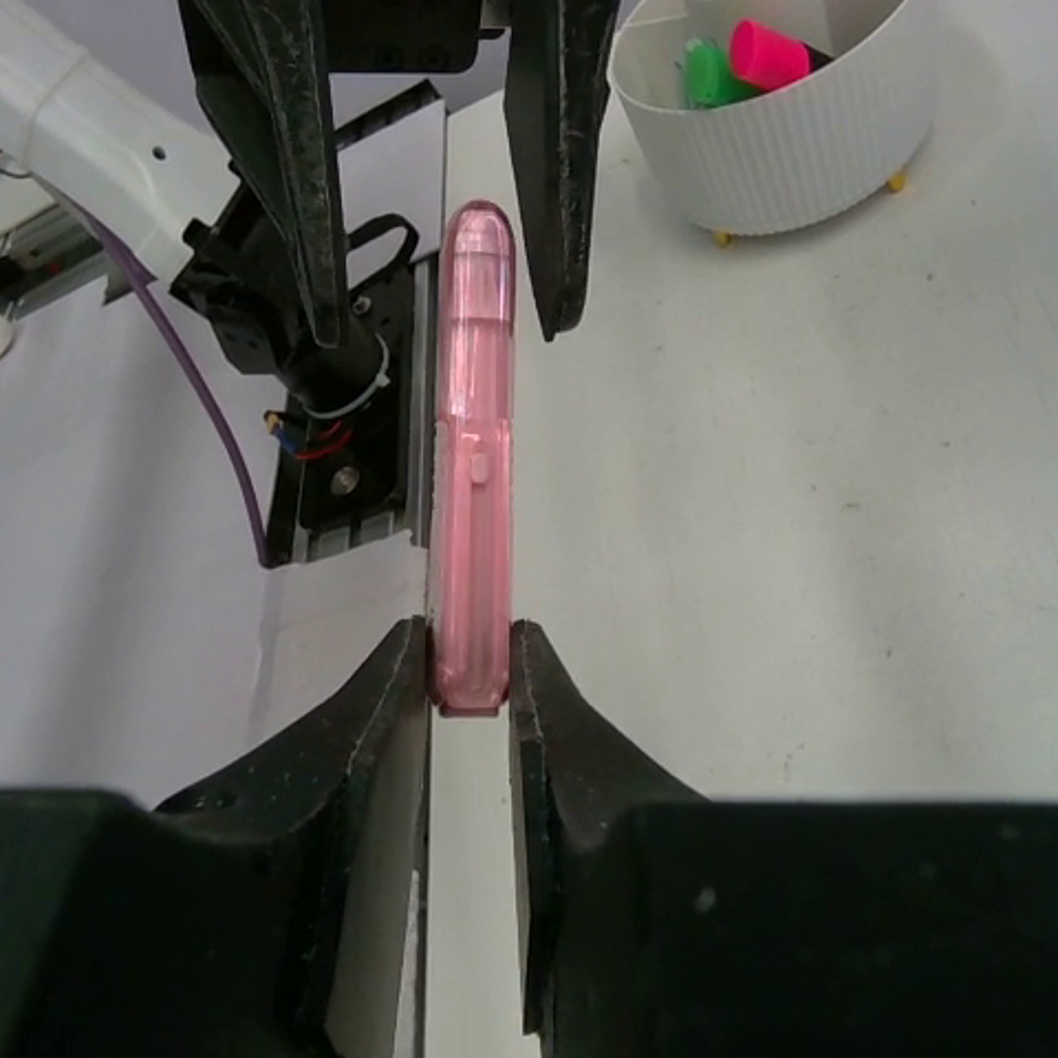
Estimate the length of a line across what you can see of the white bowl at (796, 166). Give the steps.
Physical size ≈ 14.2 cm
Opposite edges: (629, 121), (931, 121)
Size in pixels = 931 − 629 = 302 px
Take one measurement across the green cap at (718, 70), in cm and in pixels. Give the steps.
Physical size ≈ 2.5 cm
Opposite edges: (718, 45), (718, 106)
Size in pixels = 106 − 45 = 61 px
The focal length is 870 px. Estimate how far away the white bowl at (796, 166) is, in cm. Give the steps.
Distance from the camera = focal length × physical size / size in pixels = 870 × 14.2 / 302 = 40.9 cm
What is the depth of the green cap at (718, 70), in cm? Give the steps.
Distance from the camera = focal length × physical size / size in pixels = 870 × 2.5 / 61 = 35.7 cm
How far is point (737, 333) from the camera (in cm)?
43.6
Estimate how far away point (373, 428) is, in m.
0.521
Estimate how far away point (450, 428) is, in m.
0.145
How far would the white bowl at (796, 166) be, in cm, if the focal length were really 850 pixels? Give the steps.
Distance from the camera = focal length × physical size / size in pixels = 850 × 14.2 / 302 = 40.0 cm
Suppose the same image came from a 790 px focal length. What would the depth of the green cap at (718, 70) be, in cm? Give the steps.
Distance from the camera = focal length × physical size / size in pixels = 790 × 2.5 / 61 = 32.4 cm
